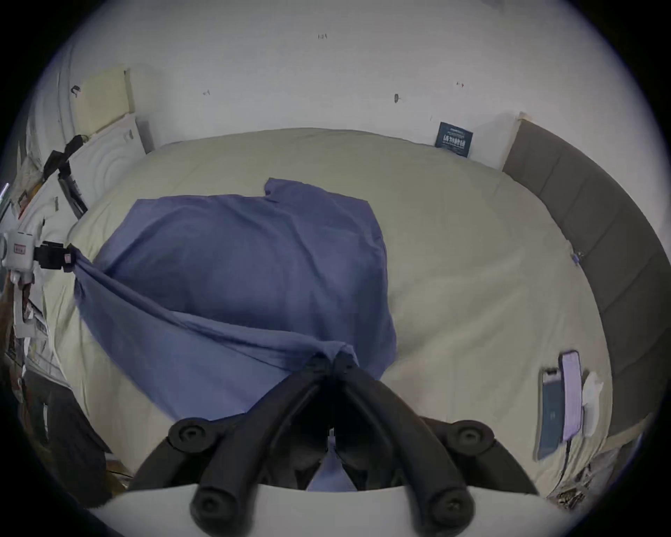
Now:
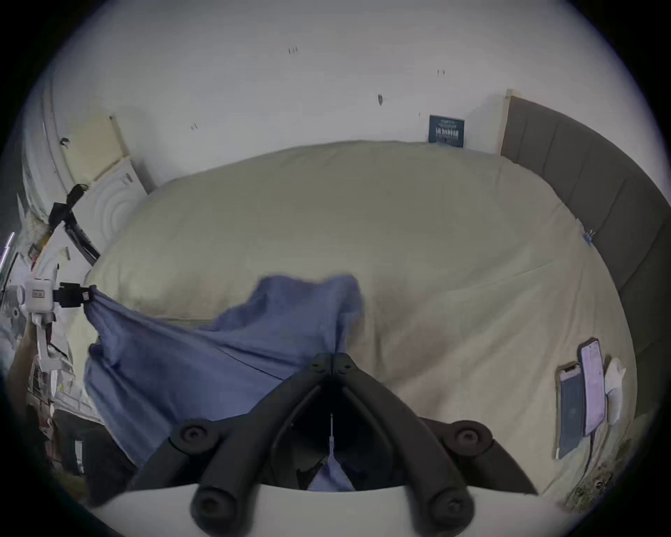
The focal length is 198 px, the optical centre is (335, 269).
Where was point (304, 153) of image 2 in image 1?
[312, 135]
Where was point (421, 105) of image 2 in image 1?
[434, 111]
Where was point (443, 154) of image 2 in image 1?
[448, 160]
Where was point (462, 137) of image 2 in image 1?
[467, 148]
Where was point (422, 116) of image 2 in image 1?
[433, 121]
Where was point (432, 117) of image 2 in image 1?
[442, 124]
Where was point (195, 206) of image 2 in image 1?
[195, 168]
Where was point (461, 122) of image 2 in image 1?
[470, 134]
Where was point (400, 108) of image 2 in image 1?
[414, 109]
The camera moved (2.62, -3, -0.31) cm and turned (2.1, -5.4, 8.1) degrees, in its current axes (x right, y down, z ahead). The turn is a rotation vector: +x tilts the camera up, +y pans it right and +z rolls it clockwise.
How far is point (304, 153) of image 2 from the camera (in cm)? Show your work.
In image 1: (312, 135)
Lens distortion: too large to triangulate
Depth by eye ≈ 69.5 cm
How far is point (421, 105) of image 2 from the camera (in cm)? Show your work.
In image 1: (434, 111)
Lens distortion: too large to triangulate
Depth by eye ≈ 61.0 cm
